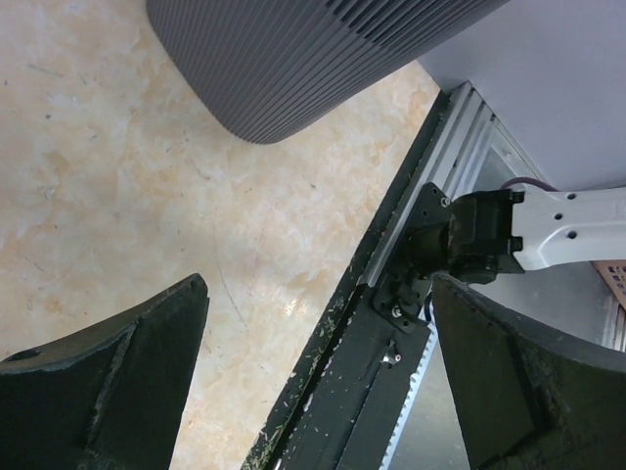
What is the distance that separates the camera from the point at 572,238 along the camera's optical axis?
319 mm

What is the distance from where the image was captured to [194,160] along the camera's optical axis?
36.2cm

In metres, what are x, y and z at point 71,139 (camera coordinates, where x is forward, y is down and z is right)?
(0.311, -0.079, -0.203)

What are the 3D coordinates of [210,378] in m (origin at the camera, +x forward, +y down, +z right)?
(0.340, 0.128, -0.096)

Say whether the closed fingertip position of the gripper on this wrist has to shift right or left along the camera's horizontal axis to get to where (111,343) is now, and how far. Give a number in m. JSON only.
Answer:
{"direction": "left", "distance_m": 0.047}

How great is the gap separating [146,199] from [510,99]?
56.4cm

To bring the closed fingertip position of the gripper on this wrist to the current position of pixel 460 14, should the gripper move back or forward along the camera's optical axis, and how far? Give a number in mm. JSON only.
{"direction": "forward", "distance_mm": 56}

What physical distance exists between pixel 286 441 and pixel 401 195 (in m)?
0.32

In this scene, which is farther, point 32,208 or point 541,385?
point 32,208

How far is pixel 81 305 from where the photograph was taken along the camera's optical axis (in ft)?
0.97

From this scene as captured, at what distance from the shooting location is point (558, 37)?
1.652 feet

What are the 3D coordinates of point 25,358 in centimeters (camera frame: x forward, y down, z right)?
(7.3, 2.4, -5.6)

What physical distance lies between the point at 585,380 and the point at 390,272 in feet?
1.30

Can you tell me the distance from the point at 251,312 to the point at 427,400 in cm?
25.4

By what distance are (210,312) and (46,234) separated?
0.14 metres

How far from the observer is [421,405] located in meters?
0.46

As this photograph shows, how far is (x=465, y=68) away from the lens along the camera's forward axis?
23.52 inches

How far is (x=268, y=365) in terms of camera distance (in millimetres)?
370

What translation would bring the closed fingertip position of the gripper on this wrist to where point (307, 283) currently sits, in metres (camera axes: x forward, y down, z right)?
(0.257, 0.032, -0.012)

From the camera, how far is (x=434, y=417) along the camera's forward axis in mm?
465

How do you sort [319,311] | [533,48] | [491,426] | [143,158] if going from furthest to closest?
[533,48] → [319,311] → [143,158] → [491,426]

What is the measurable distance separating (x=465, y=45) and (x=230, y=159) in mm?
418

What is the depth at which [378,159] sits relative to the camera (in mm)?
488

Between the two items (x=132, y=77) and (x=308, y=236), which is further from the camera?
(x=308, y=236)

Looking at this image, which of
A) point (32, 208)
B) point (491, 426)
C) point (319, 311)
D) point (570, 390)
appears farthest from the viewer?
point (319, 311)

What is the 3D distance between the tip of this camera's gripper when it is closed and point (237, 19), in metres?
0.21

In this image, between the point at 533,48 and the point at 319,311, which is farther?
the point at 533,48
